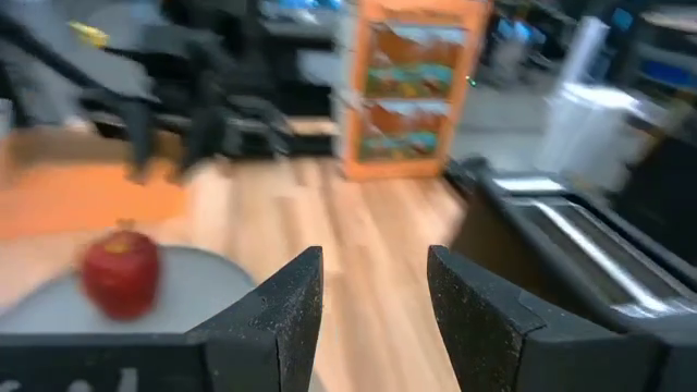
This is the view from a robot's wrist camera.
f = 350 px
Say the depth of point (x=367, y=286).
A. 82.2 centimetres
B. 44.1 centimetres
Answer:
B
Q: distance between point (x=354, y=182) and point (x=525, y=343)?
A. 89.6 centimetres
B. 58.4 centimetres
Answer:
B
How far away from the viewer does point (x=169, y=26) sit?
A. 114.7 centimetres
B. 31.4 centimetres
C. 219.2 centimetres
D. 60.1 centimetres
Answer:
B
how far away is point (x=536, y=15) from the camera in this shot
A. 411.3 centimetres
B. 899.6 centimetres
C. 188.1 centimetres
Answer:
A
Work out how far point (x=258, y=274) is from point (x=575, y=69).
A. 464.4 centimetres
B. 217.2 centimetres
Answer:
A
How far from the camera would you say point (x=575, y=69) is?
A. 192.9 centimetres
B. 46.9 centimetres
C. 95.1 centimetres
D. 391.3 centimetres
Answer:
D
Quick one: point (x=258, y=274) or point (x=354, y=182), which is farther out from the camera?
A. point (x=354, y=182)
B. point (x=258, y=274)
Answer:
A
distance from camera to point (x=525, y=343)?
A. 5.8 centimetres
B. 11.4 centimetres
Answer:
A
